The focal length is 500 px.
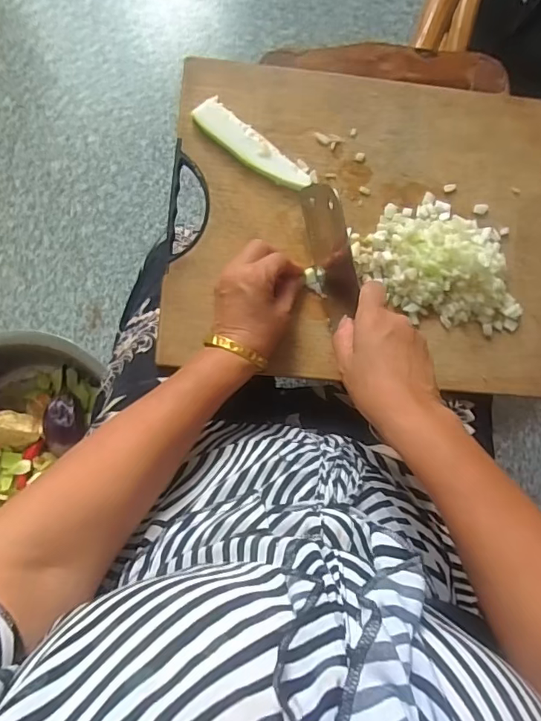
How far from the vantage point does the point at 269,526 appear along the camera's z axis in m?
0.318

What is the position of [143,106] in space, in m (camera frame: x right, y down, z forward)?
(-0.227, -0.451, 0.887)

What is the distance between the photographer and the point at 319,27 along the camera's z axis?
0.917 metres

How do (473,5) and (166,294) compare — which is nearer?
(166,294)

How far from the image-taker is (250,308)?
1.336 ft

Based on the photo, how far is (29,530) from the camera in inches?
10.56

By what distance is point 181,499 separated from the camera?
0.359m

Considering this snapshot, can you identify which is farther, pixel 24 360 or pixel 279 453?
pixel 24 360

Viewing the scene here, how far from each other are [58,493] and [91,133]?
0.772 metres

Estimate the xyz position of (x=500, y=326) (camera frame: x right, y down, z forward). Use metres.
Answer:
(0.225, -0.033, 0.488)

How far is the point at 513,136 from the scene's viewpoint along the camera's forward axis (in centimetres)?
49.9

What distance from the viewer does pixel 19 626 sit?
22.3 centimetres

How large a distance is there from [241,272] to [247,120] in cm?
17.5

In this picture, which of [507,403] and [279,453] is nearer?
[279,453]

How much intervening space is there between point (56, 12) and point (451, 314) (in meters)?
0.897

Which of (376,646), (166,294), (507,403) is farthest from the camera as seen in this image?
(507,403)

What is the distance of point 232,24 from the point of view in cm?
91.2

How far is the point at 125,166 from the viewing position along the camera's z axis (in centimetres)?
88.0

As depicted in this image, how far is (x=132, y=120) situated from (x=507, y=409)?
0.836 meters

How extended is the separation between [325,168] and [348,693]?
0.436 meters

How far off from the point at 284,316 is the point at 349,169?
0.172 m

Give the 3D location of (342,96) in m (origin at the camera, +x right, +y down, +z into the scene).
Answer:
(0.071, -0.259, 0.487)

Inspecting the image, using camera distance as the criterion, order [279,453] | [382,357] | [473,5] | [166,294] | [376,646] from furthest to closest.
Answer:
1. [473,5]
2. [166,294]
3. [279,453]
4. [382,357]
5. [376,646]
